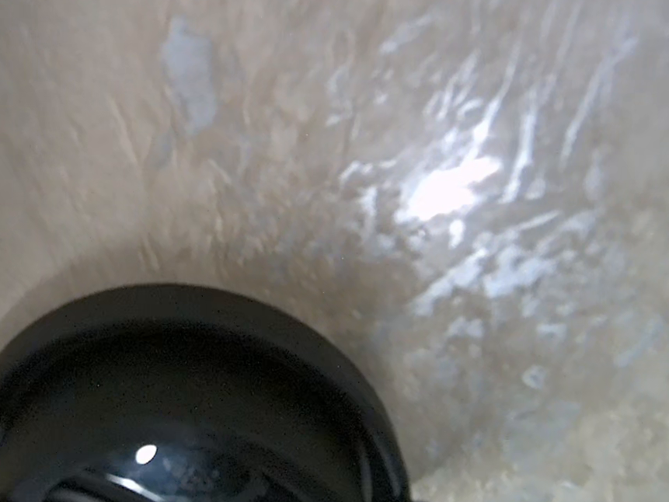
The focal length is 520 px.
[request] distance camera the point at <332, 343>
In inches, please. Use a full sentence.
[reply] The point at <332, 343> lies at roughly 3.9 inches from the camera.
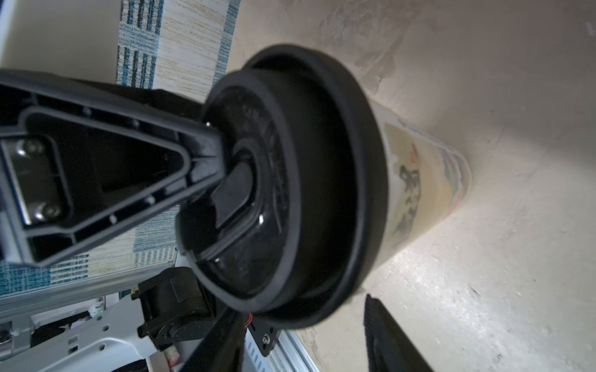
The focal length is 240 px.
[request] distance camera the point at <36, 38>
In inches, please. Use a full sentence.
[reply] The point at <36, 38> lies at roughly 4.2 inches from the camera.
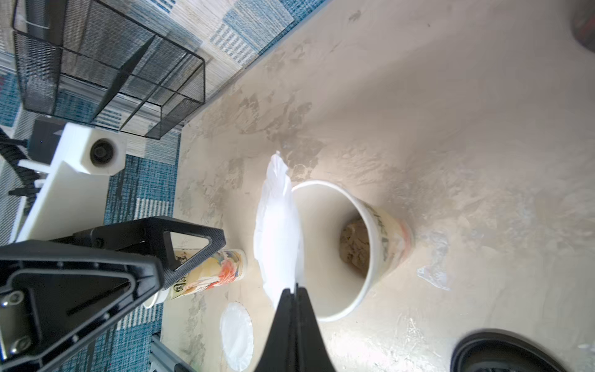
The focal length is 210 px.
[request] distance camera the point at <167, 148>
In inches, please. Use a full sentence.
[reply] The point at <167, 148> lies at roughly 33.4 inches from the camera.
